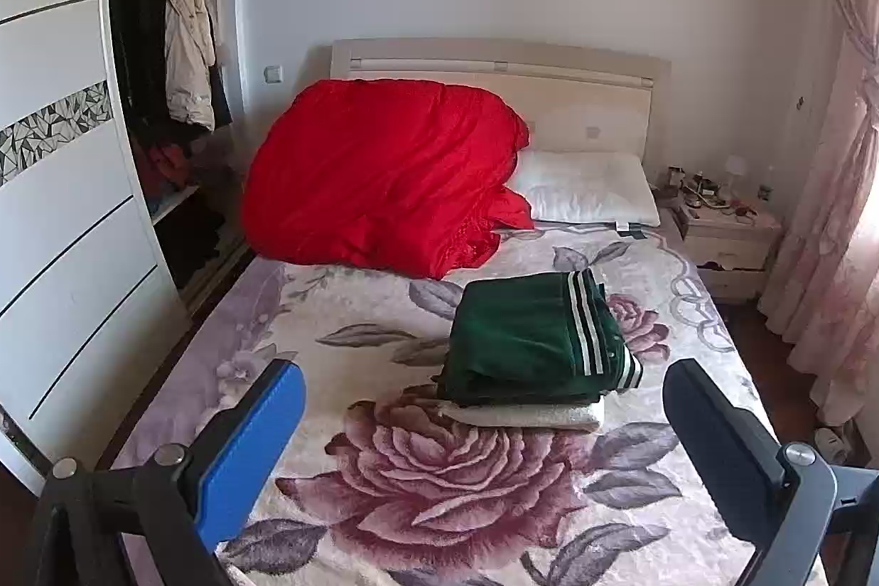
Which is smaller in real life, the green garment at pixel (527, 338) or the bright red garment at pixel (377, 175)?
1. the bright red garment 2. the green garment
2.
If the robot picked up the bright red garment at pixel (377, 175), which way would it have to carry it in the image to reach the green garment at pixel (527, 338), down or up?
1. up 2. down
2.
In the photo, does the green garment at pixel (527, 338) lie right or left of the bright red garment at pixel (377, 175)?
1. right 2. left
1.
Does sliding the green garment at pixel (527, 338) across to the bright red garment at pixel (377, 175) bring it closer to the camera or take it farther from the camera?
1. farther 2. closer
1.
